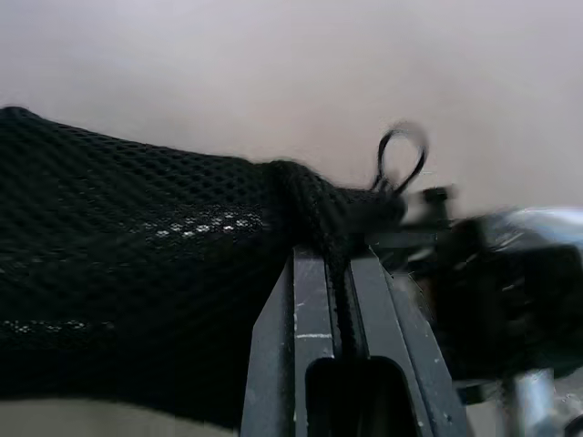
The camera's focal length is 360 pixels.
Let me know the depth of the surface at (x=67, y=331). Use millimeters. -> 81
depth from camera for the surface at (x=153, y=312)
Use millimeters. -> 85
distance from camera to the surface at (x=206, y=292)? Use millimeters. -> 87
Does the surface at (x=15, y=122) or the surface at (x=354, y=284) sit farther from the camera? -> surface at (x=15, y=122)
